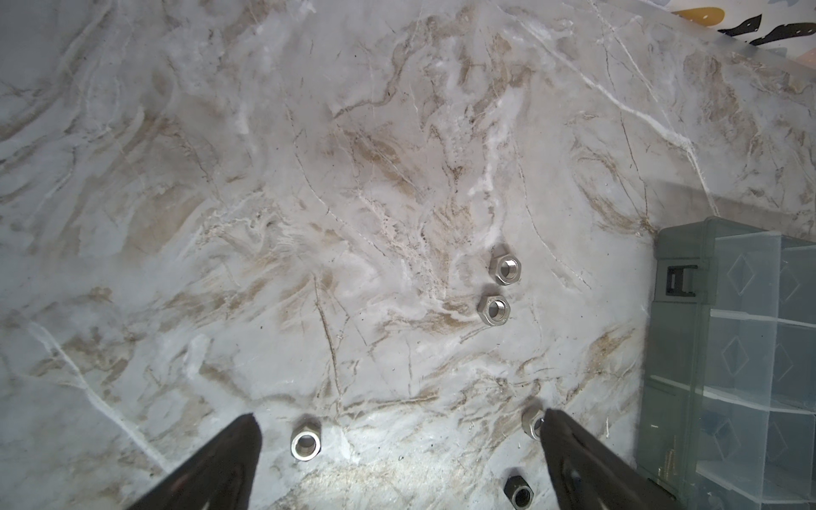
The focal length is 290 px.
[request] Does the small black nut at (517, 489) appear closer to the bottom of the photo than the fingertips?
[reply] yes
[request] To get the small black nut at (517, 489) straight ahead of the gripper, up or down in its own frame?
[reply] down
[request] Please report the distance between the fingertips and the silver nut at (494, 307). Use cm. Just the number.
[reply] 18.1
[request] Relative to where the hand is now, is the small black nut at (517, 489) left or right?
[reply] right
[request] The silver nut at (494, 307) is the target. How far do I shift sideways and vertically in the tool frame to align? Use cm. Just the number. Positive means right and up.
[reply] 8.4, -5.5
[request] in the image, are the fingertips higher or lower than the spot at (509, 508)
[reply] higher
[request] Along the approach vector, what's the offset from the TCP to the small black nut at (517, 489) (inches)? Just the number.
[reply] 3.1
